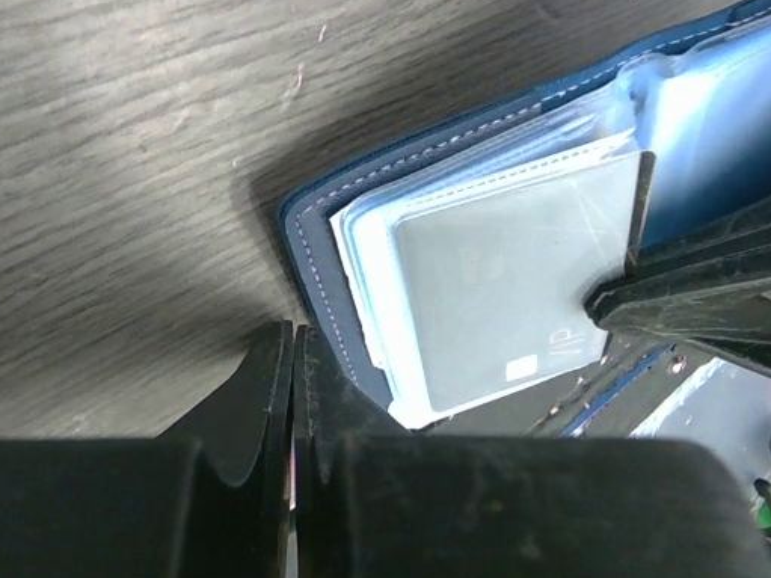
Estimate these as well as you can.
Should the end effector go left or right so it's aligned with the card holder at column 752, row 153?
Right.
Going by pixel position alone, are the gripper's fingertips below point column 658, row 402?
No.
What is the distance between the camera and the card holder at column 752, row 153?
About 15.3 cm.
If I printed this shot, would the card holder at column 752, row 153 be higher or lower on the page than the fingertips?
Higher.
